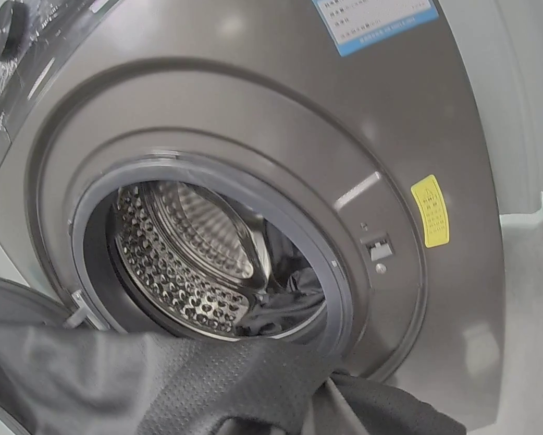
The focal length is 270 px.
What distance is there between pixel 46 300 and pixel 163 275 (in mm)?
270

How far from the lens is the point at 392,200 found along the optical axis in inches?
7.08

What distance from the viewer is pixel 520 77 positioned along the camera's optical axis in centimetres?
50.2

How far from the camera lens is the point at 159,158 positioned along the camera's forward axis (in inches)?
7.92

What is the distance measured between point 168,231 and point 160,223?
1.01 inches

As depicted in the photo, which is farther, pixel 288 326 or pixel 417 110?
pixel 288 326

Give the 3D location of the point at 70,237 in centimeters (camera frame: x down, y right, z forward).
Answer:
(2.2, -22.4, 26.2)

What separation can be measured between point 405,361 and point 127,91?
0.363 metres

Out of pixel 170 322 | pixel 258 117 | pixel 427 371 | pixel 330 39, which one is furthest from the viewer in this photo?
pixel 170 322

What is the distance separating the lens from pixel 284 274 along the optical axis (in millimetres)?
608

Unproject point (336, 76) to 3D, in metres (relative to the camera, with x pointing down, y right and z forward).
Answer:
(-0.085, 0.038, 0.149)

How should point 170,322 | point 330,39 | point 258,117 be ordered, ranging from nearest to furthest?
point 330,39 < point 258,117 < point 170,322

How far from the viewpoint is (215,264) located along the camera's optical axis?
0.616 meters

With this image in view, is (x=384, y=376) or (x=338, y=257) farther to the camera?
(x=384, y=376)

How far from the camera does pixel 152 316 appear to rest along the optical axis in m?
0.375

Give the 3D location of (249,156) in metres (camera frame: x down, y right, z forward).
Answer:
(-0.044, -0.016, 0.192)

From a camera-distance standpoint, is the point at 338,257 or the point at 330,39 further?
the point at 338,257

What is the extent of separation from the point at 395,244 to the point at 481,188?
0.076 m

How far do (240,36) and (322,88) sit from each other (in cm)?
6.1

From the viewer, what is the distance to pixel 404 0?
0.119 metres

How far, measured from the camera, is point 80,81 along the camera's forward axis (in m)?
0.175

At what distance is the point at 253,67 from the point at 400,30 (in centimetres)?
9.2

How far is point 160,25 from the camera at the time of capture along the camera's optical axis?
14.9 centimetres
